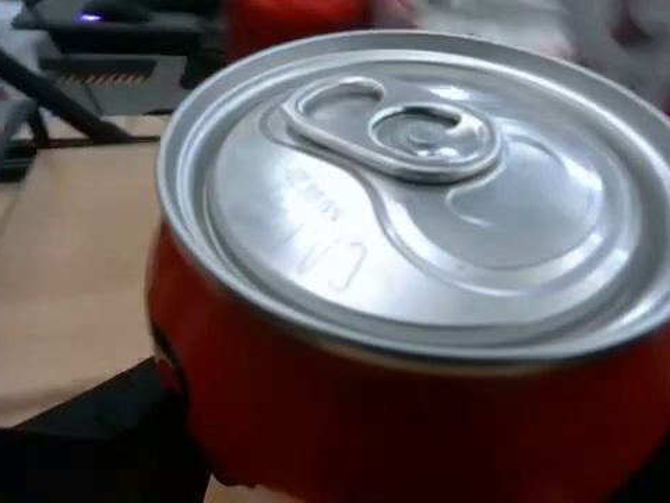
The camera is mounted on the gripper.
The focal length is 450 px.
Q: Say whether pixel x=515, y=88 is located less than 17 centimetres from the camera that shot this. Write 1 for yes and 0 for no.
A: 1
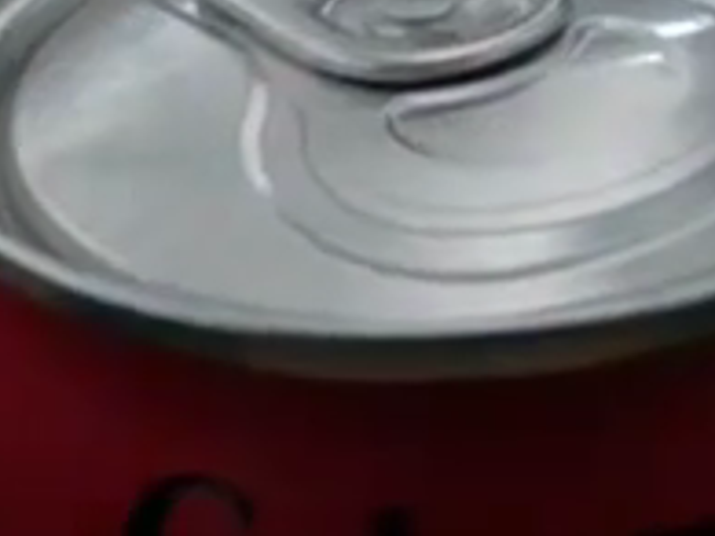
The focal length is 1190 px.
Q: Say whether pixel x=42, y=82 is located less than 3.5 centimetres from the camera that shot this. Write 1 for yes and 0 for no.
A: 0
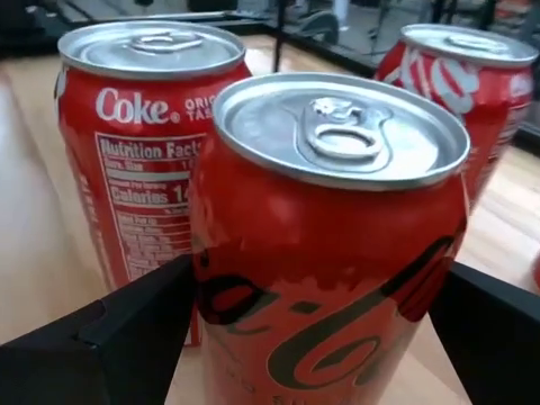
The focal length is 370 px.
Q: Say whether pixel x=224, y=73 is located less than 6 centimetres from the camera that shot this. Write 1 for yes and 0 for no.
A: 0
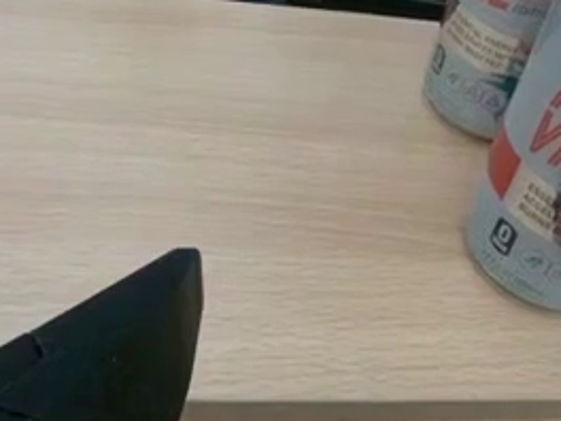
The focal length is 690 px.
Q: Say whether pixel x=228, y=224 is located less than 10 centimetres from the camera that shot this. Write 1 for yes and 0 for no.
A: 0
